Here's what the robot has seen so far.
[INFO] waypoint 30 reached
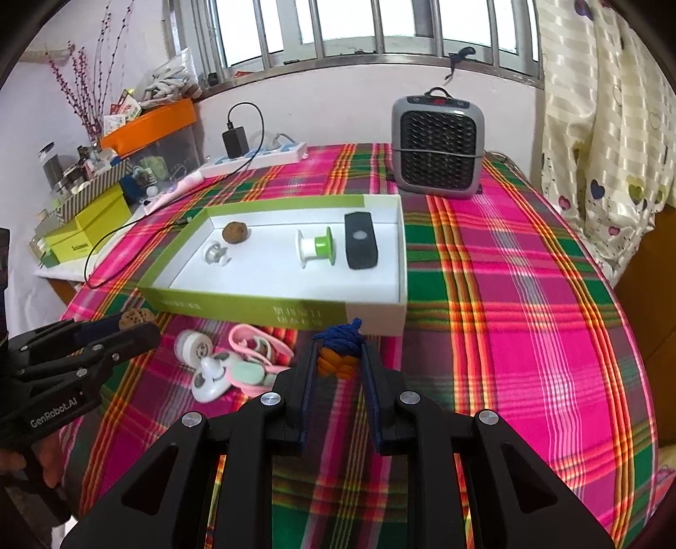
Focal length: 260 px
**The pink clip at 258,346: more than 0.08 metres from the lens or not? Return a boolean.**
true

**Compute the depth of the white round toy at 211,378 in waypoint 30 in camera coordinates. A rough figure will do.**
It's 0.14 metres away.

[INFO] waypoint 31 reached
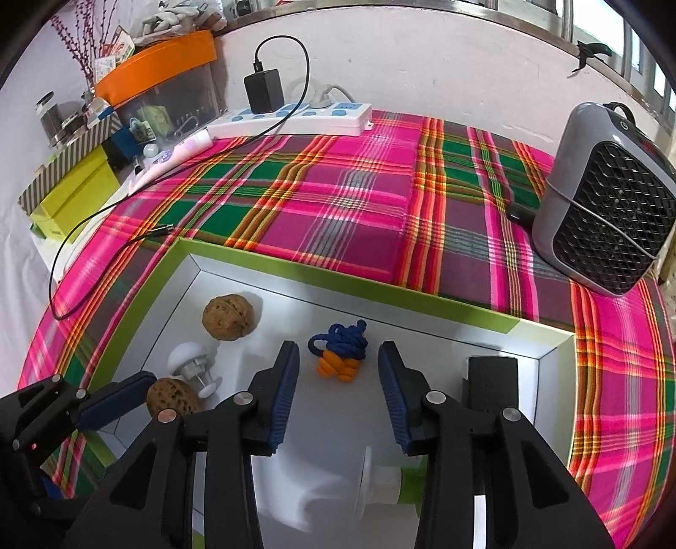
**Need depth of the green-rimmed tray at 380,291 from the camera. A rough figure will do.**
About 0.12 metres from the camera.

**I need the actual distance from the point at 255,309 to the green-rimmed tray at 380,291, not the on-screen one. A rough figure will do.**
I get 0.08 metres.

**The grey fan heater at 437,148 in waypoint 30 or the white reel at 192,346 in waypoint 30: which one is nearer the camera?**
Going with the white reel.

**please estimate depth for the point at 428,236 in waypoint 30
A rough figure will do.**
About 0.25 metres from the camera.

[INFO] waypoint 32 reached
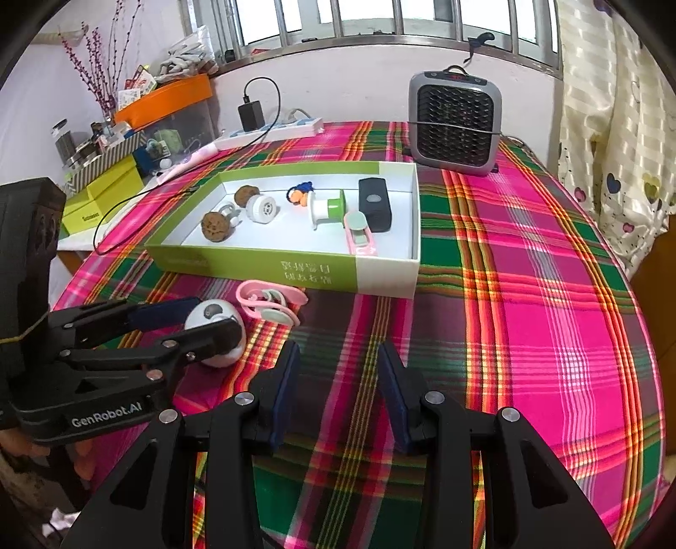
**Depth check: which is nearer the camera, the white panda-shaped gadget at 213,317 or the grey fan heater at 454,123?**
The nearer one is the white panda-shaped gadget.

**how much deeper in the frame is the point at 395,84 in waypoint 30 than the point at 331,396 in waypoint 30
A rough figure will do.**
Around 0.30 metres, I think.

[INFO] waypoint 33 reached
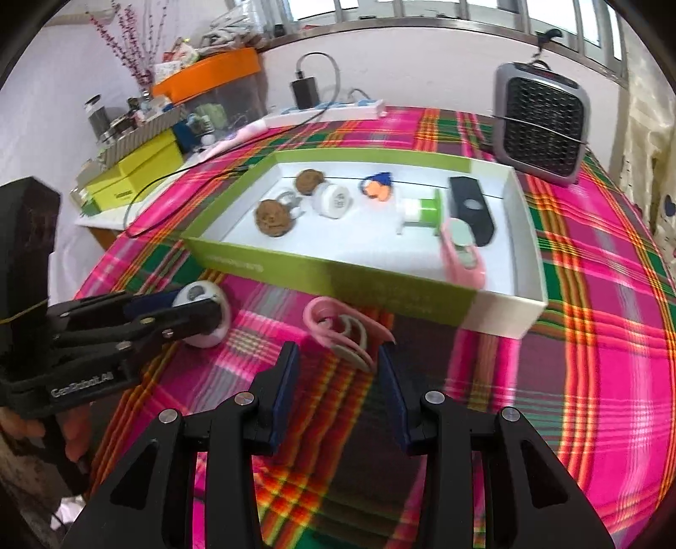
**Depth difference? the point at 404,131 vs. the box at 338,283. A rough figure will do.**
0.19 metres more distance.

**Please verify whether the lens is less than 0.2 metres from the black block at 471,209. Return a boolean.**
true

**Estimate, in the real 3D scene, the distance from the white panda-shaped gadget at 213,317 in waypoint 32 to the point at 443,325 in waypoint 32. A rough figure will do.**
approx 0.14 metres

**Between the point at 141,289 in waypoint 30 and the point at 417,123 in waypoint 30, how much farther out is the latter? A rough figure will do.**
About 0.06 metres further away.

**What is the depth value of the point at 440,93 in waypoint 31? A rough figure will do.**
Around 0.32 metres.

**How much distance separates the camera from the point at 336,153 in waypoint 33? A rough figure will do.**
Maybe 0.23 metres.

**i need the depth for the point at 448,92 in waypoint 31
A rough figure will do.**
The camera is 0.31 metres from the point at 448,92 in waypoint 31.

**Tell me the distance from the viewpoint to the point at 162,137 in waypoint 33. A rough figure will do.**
Its depth is about 0.37 metres.

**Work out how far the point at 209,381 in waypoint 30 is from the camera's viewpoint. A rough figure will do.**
Close to 0.14 metres.

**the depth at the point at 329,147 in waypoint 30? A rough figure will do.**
That's 0.53 metres.

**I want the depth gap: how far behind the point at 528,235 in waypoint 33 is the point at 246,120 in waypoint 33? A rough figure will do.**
by 0.41 metres

